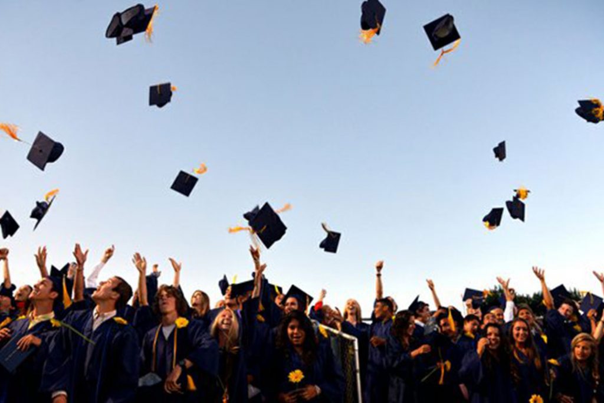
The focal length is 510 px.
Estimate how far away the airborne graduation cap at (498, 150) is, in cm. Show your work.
Opposite edges: (501, 141), (501, 161)
True span ≈ 41.0 cm
Span in pixels = 161 - 141 = 20 px
Depth = focal length · true span / span in pixels = 510 · 41.0 / 20 = 1045.5 cm
